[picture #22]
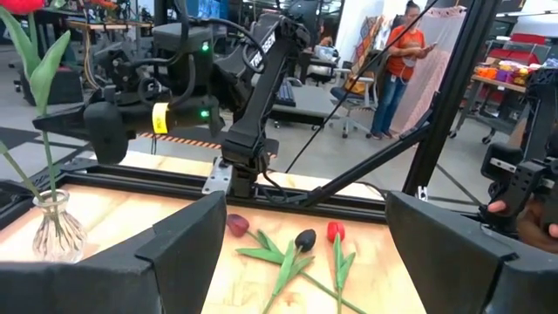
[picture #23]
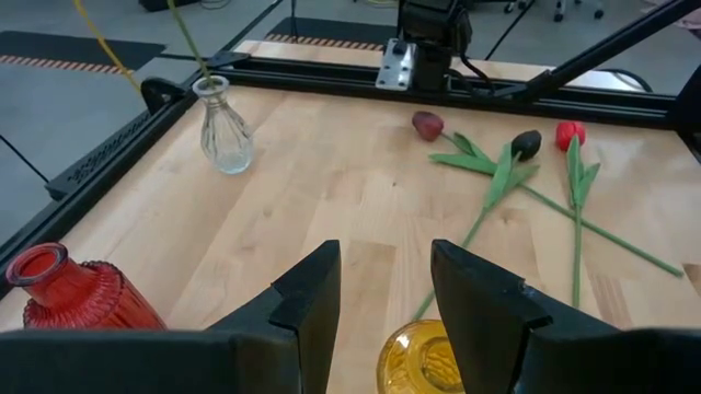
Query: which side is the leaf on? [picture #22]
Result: left
